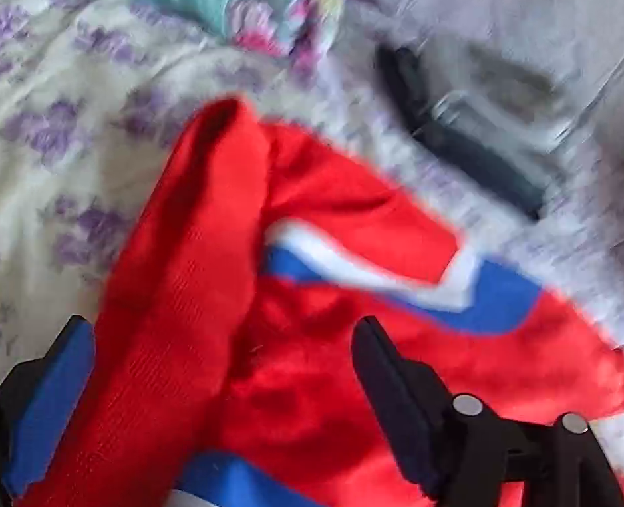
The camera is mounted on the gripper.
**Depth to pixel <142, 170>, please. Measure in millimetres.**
182 millimeters.

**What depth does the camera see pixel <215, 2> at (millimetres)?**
302 millimeters.

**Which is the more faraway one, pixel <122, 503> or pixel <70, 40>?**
Pixel <70, 40>.

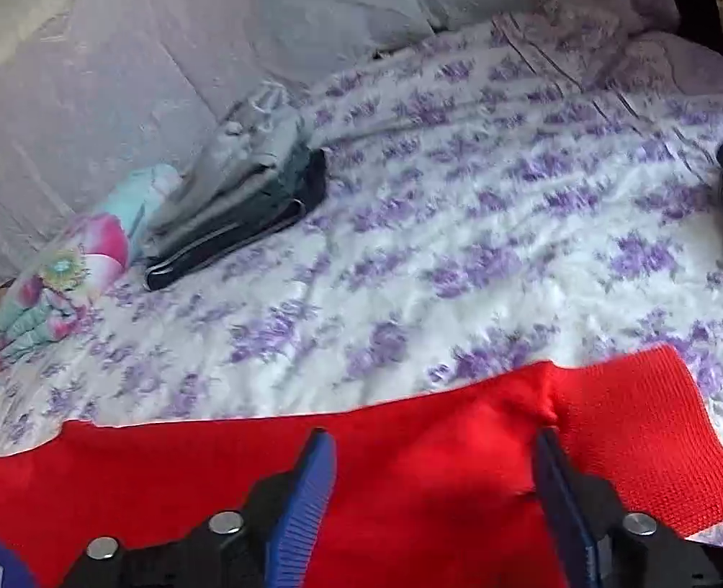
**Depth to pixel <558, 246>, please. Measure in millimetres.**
263 millimeters.

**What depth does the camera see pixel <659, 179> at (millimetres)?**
279 millimeters.

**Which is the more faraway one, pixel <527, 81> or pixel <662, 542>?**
Pixel <527, 81>.

